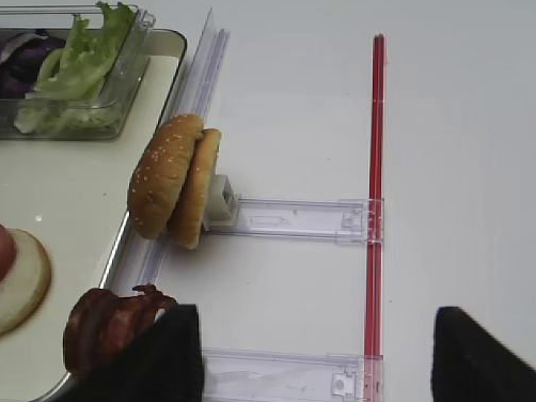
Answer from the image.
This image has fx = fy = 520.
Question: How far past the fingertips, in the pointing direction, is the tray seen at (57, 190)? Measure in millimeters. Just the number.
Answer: 269

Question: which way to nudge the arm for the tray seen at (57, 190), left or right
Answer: left

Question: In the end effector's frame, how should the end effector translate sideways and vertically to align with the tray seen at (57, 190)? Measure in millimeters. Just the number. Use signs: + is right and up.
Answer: (-193, -62)

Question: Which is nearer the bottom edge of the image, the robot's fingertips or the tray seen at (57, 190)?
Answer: the robot's fingertips

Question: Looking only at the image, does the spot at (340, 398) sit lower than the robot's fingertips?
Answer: yes

